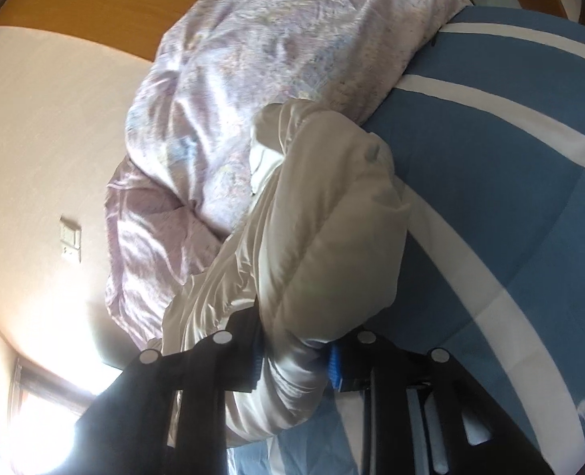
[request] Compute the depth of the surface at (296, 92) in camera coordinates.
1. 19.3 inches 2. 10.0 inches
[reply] 2
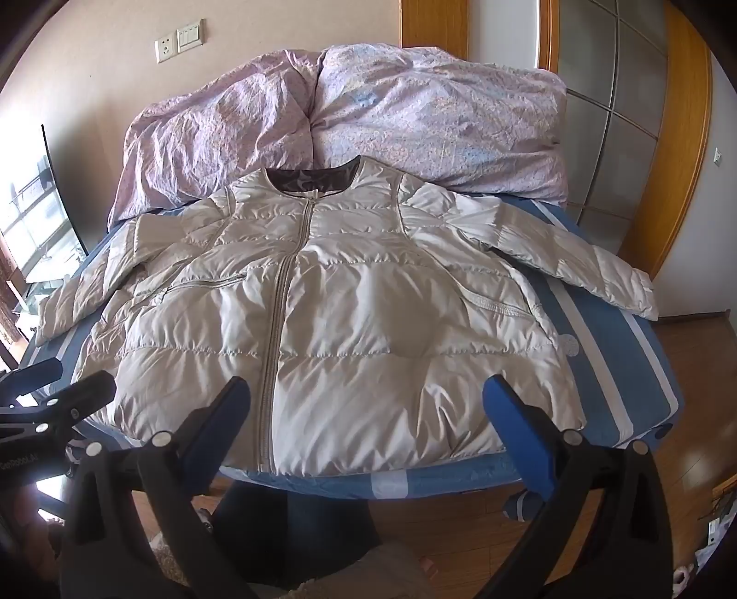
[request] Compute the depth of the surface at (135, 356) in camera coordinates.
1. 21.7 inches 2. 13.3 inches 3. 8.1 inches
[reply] 3
